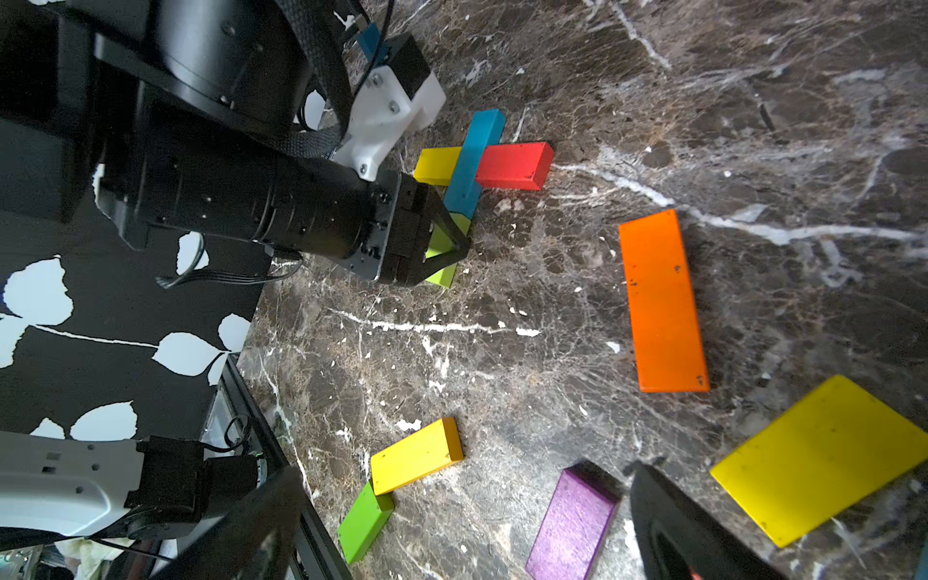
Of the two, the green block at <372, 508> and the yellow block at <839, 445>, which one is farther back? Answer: My answer is the green block.
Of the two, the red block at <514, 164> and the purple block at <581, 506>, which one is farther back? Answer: My answer is the red block.
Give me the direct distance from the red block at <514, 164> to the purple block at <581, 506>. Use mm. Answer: Looks like 217 millimeters.
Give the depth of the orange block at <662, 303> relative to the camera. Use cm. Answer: Looks like 16.8 centimeters.
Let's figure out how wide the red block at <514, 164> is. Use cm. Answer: Probably around 3.4 centimeters.
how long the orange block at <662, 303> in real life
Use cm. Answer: It's about 8.8 centimeters long.
